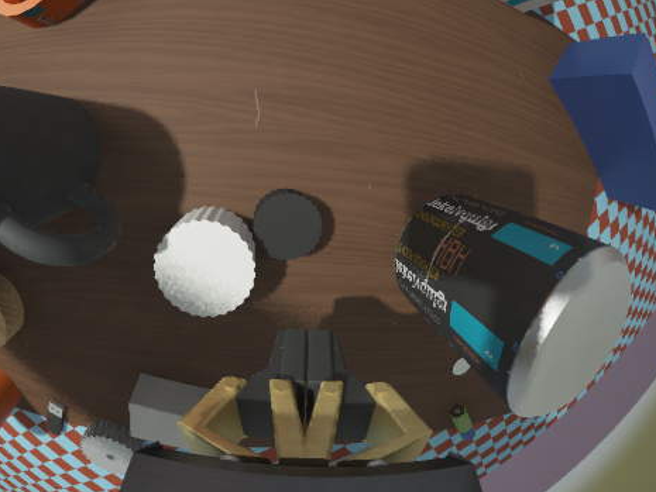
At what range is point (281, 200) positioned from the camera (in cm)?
14.6

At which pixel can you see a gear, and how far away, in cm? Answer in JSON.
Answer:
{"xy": [109, 446], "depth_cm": 16.9}

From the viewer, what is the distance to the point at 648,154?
0.143m

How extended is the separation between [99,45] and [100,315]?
151 millimetres

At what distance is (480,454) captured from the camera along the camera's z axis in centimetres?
29.3

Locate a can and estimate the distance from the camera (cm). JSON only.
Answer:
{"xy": [515, 298], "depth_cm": 9.6}

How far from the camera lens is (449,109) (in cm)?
16.9

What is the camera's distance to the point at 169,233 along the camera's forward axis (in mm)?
126

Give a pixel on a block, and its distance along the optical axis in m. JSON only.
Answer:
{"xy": [161, 409], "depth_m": 0.155}

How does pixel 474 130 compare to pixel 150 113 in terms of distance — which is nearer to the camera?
pixel 150 113

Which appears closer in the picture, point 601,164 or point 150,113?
point 150,113

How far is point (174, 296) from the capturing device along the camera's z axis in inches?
5.30

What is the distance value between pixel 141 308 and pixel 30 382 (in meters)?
0.134

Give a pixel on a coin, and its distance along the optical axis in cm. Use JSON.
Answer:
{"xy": [460, 367], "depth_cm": 22.9}

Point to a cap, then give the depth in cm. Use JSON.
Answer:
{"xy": [287, 224], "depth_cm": 15.0}

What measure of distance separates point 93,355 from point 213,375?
0.267ft

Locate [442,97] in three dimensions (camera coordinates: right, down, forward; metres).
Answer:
(0.065, -0.083, 0.166)

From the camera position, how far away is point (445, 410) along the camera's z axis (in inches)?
9.67

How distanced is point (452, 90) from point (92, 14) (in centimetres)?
20.3

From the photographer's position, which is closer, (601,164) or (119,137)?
(119,137)

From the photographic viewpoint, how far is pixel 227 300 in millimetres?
141

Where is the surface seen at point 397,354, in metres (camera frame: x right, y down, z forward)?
(0.047, 0.073, 0.211)
